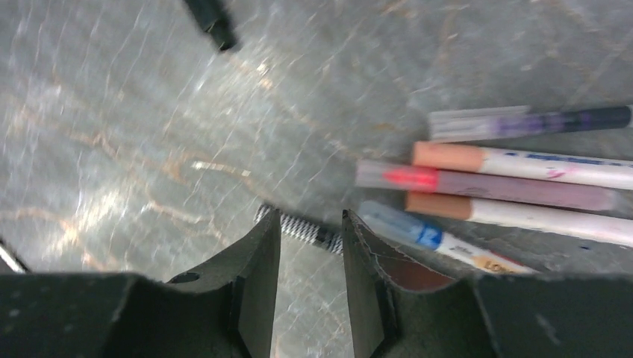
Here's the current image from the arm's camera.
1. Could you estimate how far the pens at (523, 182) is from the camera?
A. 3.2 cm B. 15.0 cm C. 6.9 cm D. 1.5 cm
B
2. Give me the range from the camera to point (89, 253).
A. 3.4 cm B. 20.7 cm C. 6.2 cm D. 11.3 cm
B
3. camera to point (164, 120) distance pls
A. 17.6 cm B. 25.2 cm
A
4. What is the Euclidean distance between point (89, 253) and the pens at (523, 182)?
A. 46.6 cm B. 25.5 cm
B
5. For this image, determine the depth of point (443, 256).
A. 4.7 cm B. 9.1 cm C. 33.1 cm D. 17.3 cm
D
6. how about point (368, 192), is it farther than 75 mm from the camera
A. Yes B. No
A
